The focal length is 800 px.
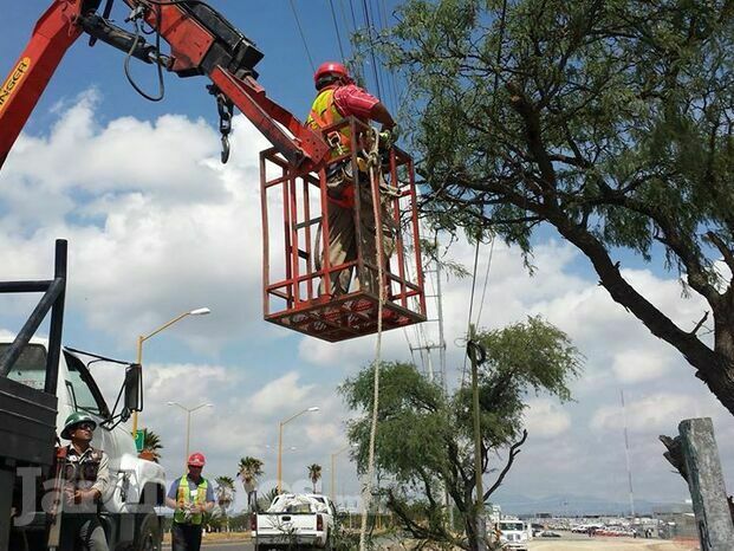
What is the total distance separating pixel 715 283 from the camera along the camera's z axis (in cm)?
1104

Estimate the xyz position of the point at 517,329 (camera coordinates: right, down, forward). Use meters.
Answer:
(5.67, 2.03, 30.38)

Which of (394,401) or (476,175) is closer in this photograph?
(476,175)

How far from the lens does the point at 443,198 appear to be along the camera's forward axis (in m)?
11.5

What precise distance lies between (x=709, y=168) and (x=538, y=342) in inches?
810

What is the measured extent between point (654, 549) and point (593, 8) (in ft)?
132

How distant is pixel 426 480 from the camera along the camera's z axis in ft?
81.2

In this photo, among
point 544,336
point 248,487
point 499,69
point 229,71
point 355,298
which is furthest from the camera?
point 544,336

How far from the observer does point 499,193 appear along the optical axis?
11.5 m

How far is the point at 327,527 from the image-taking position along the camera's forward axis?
60.2ft

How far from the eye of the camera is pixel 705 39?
9250 millimetres

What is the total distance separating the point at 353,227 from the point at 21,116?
3595 millimetres

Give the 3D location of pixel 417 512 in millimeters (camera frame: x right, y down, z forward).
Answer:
(1149, 5356, 18172)

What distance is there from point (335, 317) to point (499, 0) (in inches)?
210

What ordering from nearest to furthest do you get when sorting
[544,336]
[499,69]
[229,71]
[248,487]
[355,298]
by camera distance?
[355,298]
[229,71]
[499,69]
[248,487]
[544,336]

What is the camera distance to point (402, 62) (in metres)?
10.2

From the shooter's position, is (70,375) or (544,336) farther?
(544,336)

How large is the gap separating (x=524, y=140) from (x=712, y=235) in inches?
108

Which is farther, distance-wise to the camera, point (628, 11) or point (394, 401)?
point (394, 401)

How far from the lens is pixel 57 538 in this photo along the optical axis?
499cm

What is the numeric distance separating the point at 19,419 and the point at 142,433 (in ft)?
22.6

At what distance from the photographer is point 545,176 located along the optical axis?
34.9ft

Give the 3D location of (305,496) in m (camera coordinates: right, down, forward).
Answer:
(-1.60, 5.75, 20.98)
